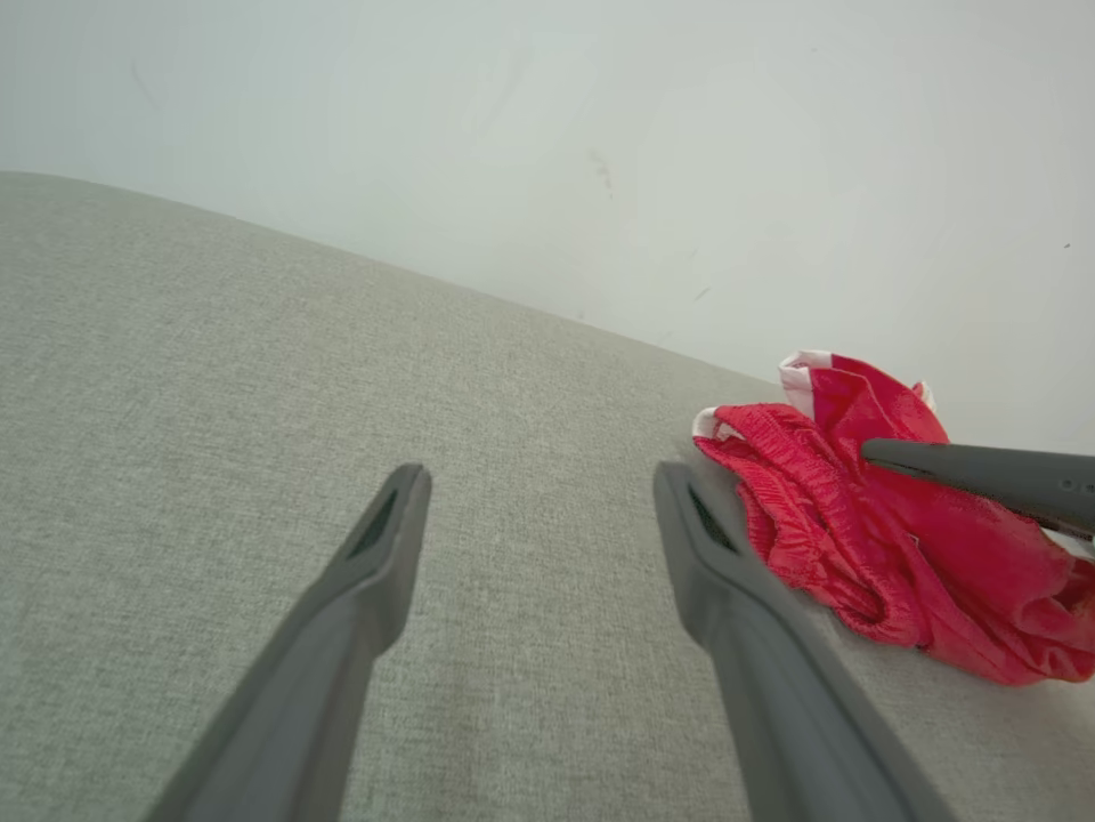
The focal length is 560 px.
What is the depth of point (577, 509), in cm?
23.1
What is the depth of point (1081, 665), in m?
0.217
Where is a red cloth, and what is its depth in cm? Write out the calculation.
Pixel: (941, 574)
Edges: (773, 404), (1045, 677)
Apparent size = √((1045 − 773)² + (677 − 404)²) = 385 px
Physical size ≈ 15.6 cm
Distance from the camera = focal length × physical size ÷ apparent size = 560 × 15.6 ÷ 385 = 22.7 cm
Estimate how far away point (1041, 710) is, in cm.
23.6
